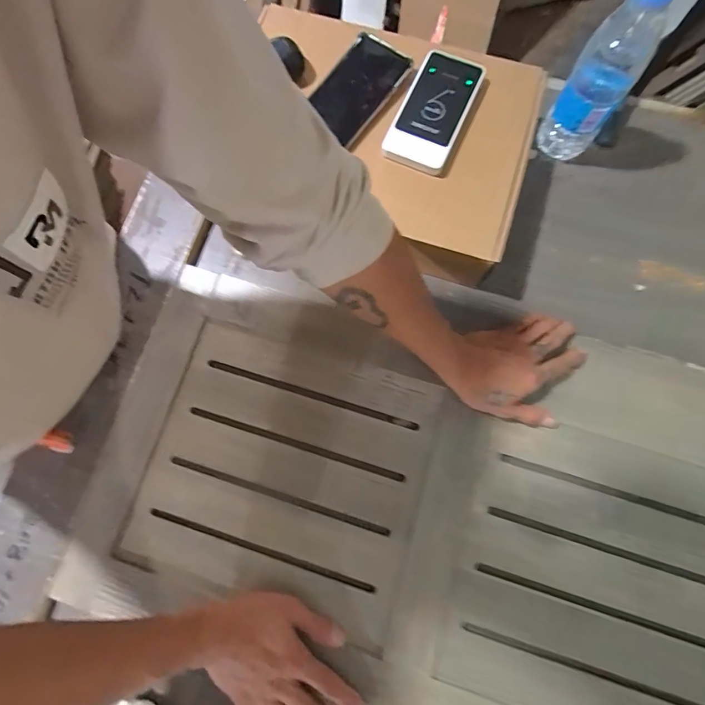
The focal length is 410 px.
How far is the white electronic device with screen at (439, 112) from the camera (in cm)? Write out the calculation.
Edges: (457, 57), (408, 166)
Actual span ≈ 13.5 cm
Span in the image = √((457 − 408)² + (166 − 57)²) = 120 px
Depth = focal length × actual span / span in the image = 410 × 13.5 / 120 = 46.1 cm
